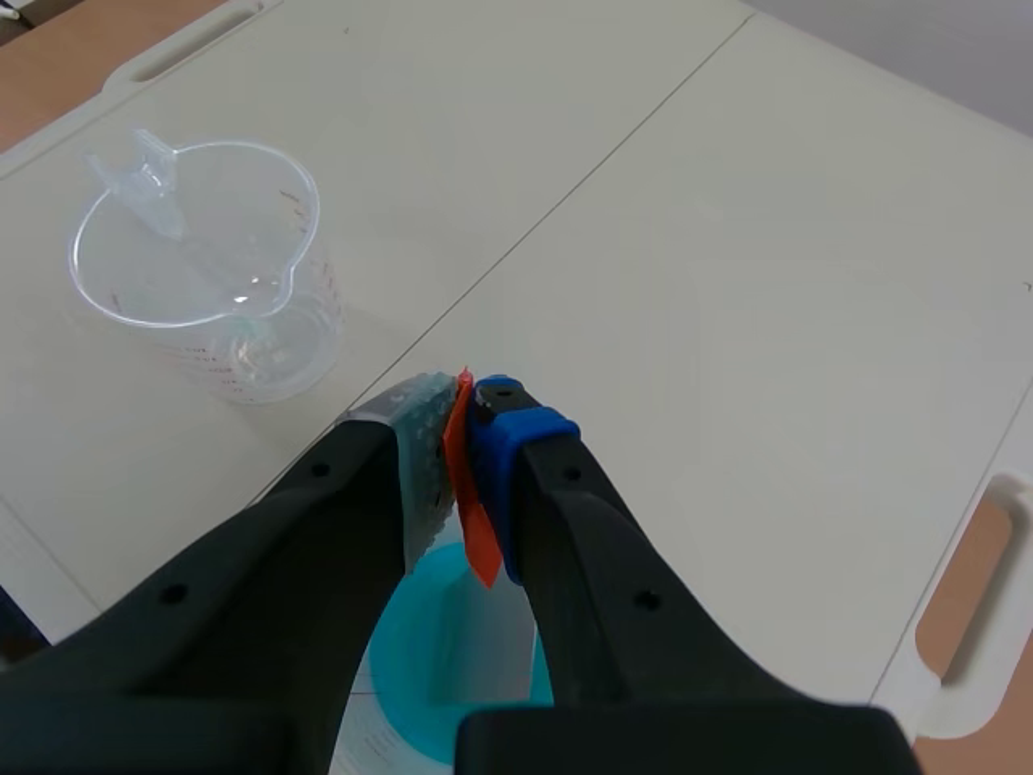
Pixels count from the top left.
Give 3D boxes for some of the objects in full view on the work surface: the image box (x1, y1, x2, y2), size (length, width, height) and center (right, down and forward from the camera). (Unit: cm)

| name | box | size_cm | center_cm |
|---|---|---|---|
| clear plastic measuring cup | [69, 131, 342, 404] | [10.2, 8.9, 8.8] | [-12.5, -4.9, 28.2] |

